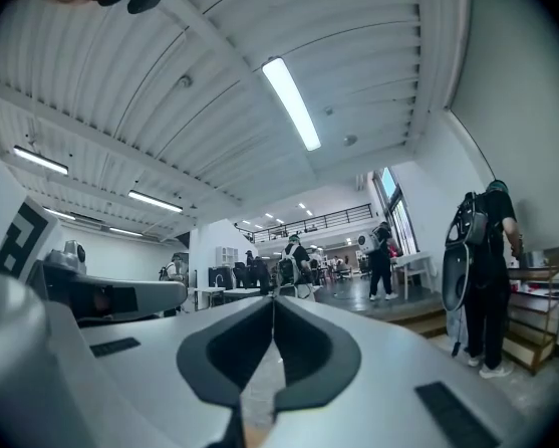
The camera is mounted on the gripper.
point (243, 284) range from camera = 3.75 meters.
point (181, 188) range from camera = 2.75 meters.
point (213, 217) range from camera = 3.97 meters.
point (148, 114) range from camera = 1.19 meters.
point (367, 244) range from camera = 2.59 meters.
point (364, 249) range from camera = 2.63 meters.
